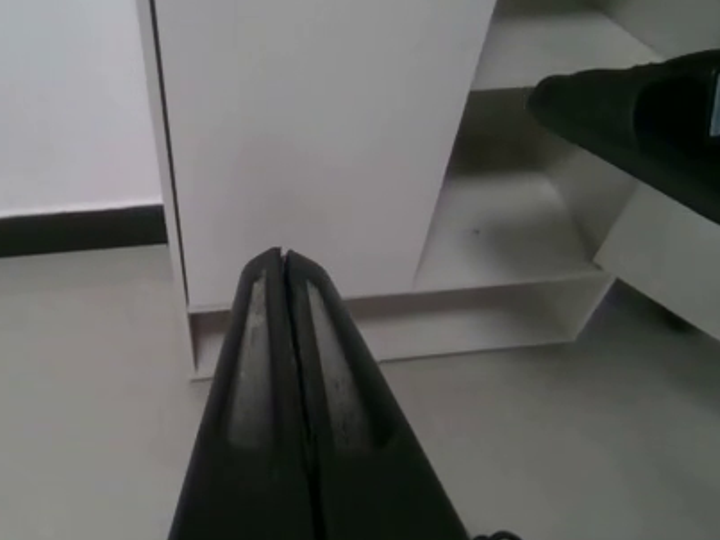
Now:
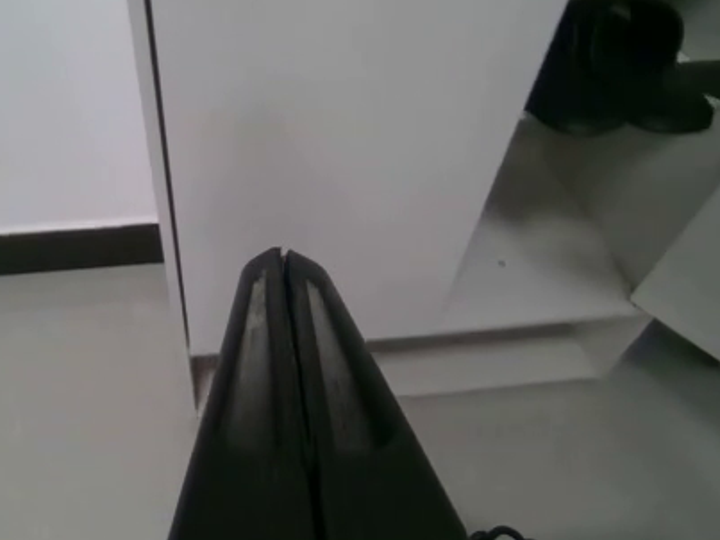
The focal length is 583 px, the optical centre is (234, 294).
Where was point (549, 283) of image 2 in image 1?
[517, 248]
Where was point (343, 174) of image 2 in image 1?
[323, 134]
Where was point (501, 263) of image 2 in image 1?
[473, 231]
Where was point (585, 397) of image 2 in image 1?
[556, 358]
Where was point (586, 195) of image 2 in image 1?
[551, 171]
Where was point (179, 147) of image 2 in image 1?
[179, 108]
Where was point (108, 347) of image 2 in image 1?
[113, 318]
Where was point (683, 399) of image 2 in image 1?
[647, 359]
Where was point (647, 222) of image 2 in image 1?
[603, 189]
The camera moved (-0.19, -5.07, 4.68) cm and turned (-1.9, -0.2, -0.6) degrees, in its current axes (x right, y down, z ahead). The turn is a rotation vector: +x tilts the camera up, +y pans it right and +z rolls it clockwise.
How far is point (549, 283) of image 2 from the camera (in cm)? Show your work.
In image 1: (517, 248)
Lens distortion: small
With the camera's turn undone = (517, 248) rotated by (1.9, 0.2, 0.6) degrees = (521, 231)
Disparity in y = 231 - 283 = -52 px
Pixels from centre = 231 - 294 = -63 px
Depth = (focal length · move down - pixels from centre · move ahead) / disparity = (583 · (-5.07) - (-63) · 4.68) / (-52) = (-2955.81 - (-294.84)) / (-52) = -2660.97 / (-52) = 51.2 cm
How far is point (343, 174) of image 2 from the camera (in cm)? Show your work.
In image 1: (323, 134)
Lens distortion: small
With the camera's turn undone = (323, 134) rotated by (1.9, 0.2, 0.6) degrees = (328, 114)
Disparity in y = 114 - 174 = -60 px
Pixels from centre = 114 - 294 = -180 px
Depth = (focal length · move down - pixels from centre · move ahead) / disparity = (583 · (-5.07) - (-180) · 4.68) / (-60) = (-2955.81 - (-842.4)) / (-60) = -2113.41 / (-60) = 35.2 cm
